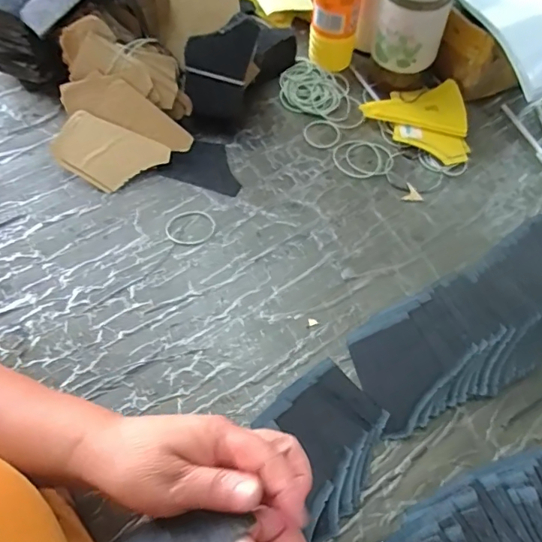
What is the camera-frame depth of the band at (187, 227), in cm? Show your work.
Edge pixels: (165, 228), (216, 228)
True size across the view ≈ 5.3 cm
Apparent size = 216 - 165 = 51 px
Focal length ≈ 470 px
Depth = focal length * true size / apparent size = 470 * 5.3 / 51 = 48.8 cm
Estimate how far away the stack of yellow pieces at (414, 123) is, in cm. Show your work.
Edge pixels: (360, 111), (466, 111)
True size across the view ≈ 12.5 cm
Apparent size = 466 - 360 = 106 px
Depth = focal length * true size / apparent size = 470 * 12.5 / 106 = 55.4 cm
